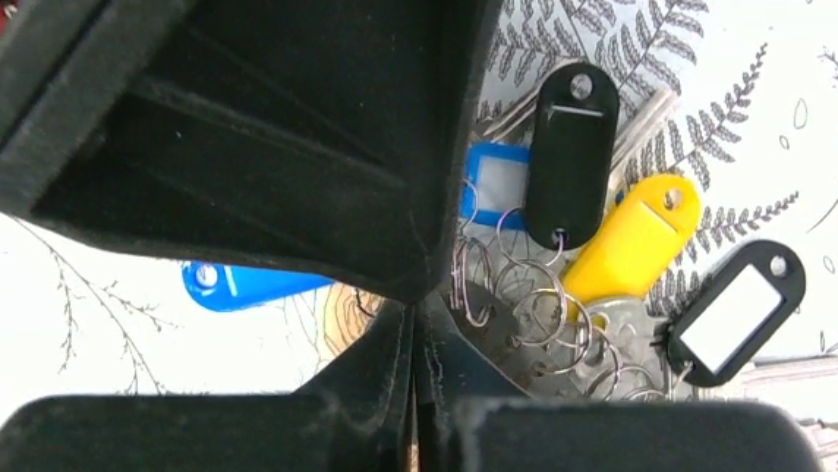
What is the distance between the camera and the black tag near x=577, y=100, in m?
Around 0.148 m.
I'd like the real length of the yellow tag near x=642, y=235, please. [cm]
Around 4.3 cm.
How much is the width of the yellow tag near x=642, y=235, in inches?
Around 0.8 in.
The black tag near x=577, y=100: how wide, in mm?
Around 20 mm.
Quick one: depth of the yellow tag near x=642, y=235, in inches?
Around 6.0 in.
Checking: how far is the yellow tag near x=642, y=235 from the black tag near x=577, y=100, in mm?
Around 40 mm.
